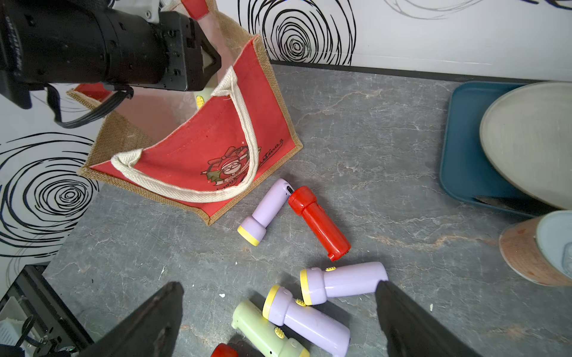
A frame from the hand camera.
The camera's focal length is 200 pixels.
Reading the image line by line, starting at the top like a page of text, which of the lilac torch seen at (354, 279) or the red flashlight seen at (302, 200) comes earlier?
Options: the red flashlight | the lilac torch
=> the red flashlight
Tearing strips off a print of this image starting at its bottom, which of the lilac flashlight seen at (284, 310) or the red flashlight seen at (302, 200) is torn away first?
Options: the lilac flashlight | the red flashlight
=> the lilac flashlight
